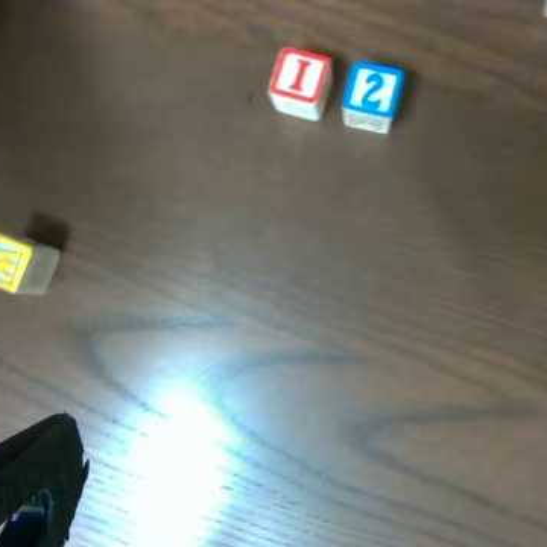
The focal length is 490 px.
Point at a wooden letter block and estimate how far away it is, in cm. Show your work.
Position in the image: (17, 266)
Edge pixels: (9, 290), (25, 241)
Apparent size = sqrt((25 - 9)**2 + (290 - 241)**2) = 52 px
True size ~ 3.2 cm
Distance = focal length * true size / apparent size = 490 * 3.2 / 52 = 30.2 cm
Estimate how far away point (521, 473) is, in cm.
29.5
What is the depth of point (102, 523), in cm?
31.8
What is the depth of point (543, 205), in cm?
30.2
